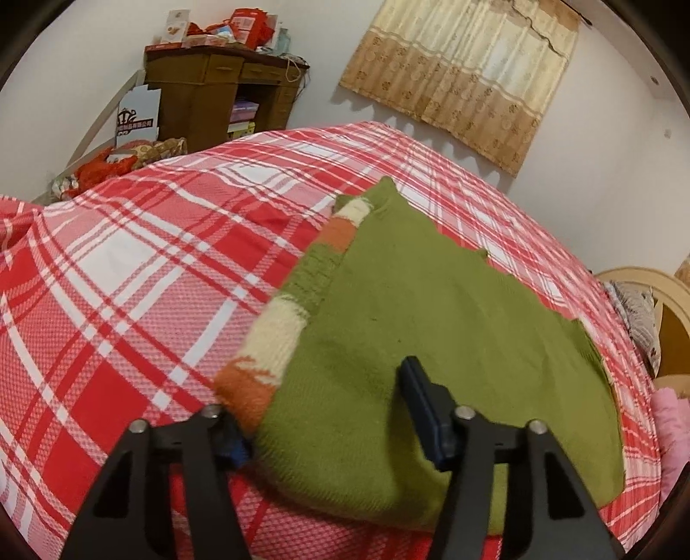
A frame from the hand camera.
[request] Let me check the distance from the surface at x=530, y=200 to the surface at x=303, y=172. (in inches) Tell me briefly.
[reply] Straight line: 87.2 inches.
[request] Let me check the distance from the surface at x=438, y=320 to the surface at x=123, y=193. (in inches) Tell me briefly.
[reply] Straight line: 10.5 inches.
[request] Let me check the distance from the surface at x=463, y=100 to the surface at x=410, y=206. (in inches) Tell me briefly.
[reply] Straight line: 73.8 inches.
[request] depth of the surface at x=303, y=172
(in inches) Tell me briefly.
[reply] I'd estimate 10.7 inches.
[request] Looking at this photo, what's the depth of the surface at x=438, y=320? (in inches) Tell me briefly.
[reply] The depth is 6.2 inches.
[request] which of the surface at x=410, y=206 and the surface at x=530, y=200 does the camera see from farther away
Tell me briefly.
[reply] The surface at x=530, y=200 is further.
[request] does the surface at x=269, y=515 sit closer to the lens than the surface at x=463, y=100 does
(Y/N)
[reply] Y.
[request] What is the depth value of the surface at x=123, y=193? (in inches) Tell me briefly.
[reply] Depth: 6.2 inches.
